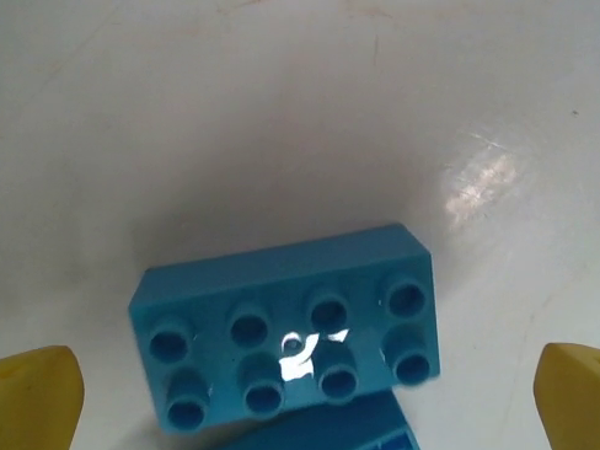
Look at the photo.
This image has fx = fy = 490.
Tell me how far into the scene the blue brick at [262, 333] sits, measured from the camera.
About 0.099 meters.
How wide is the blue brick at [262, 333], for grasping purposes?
About 0.035 meters.
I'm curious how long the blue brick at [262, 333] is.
About 0.060 meters.
